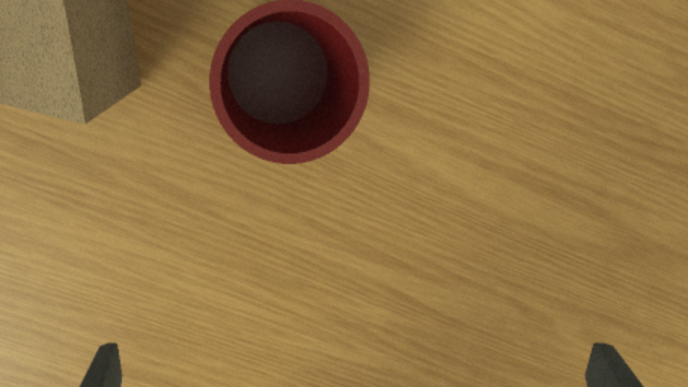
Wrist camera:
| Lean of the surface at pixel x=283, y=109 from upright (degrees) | 90 |
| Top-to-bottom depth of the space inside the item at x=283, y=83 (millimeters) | 82 |
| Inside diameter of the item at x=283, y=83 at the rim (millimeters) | 62 |
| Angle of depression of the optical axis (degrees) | 75 |
